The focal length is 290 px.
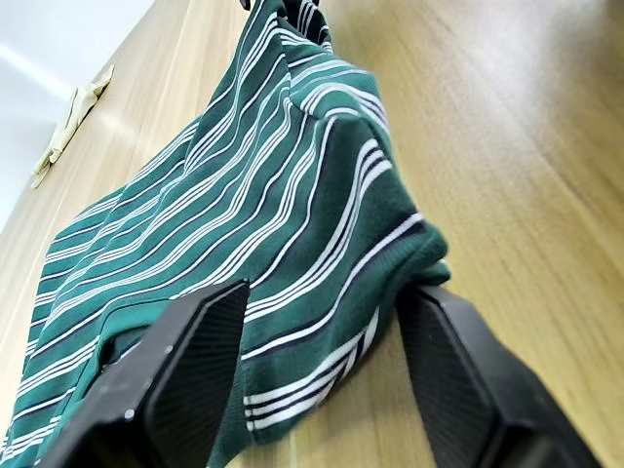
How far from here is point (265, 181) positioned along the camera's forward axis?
0.496 feet

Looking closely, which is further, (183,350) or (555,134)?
(555,134)

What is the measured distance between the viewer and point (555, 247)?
0.291 ft

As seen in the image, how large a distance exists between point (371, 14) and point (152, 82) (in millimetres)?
373

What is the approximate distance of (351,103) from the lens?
0.109 m

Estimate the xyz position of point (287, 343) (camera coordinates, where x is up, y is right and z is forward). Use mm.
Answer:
(-33, -11, 104)

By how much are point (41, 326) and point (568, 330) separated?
14.03 inches

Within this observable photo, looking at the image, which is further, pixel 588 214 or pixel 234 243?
pixel 234 243

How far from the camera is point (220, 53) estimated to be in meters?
0.316

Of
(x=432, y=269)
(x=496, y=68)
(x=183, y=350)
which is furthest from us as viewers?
(x=496, y=68)

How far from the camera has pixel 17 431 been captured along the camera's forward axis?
0.180m

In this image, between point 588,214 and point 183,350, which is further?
point 588,214

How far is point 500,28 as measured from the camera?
129 mm

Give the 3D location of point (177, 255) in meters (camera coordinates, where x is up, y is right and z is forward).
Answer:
(-0.003, -0.084, 0.176)

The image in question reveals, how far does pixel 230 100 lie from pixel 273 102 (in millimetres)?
62

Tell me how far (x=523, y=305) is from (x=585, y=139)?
0.059 meters

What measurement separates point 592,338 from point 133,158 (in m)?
0.405

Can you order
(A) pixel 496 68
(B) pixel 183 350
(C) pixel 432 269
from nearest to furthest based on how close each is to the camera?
(B) pixel 183 350 < (C) pixel 432 269 < (A) pixel 496 68

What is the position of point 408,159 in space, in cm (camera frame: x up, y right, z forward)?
(4.0, 3.9, 12.9)

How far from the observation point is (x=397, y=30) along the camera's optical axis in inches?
6.68

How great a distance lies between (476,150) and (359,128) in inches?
1.89

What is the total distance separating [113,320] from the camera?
0.546 feet

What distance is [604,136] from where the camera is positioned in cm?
9.2
